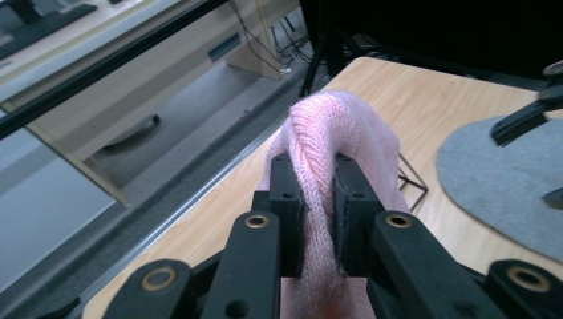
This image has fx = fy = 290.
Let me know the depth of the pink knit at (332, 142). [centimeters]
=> 11 cm
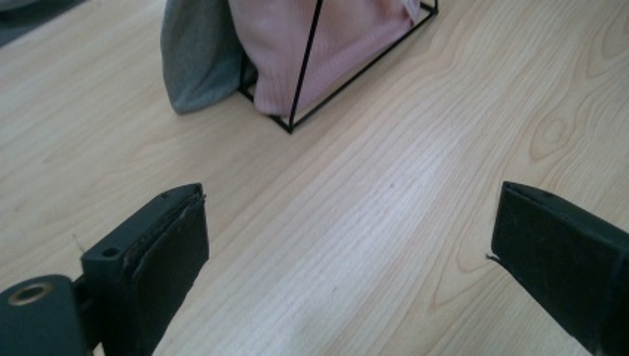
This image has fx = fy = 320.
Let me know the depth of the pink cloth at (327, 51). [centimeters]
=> 25 cm
